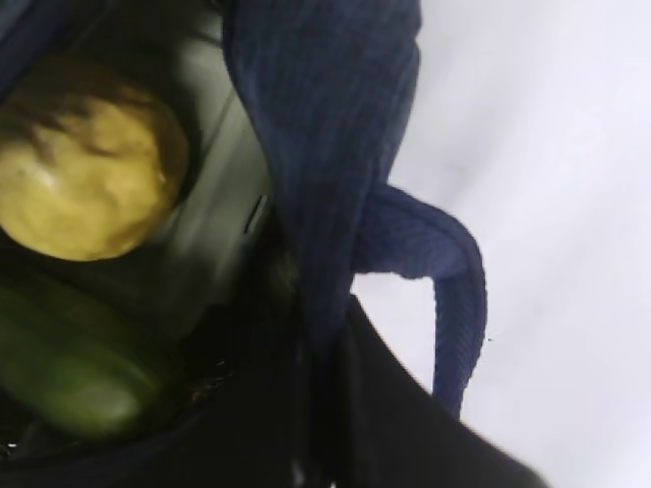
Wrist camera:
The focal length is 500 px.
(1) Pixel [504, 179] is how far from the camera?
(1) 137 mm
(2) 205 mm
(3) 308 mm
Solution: 3
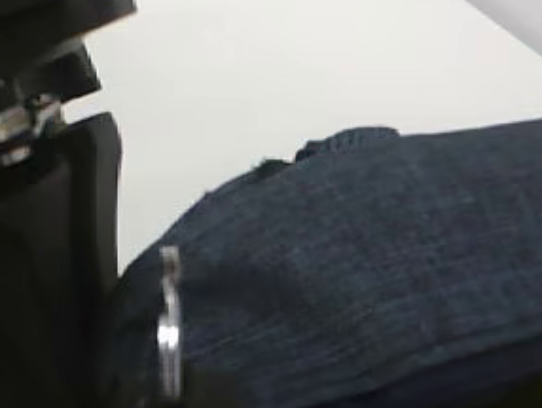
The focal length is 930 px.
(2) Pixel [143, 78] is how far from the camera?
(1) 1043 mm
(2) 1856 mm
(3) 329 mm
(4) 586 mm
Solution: 4
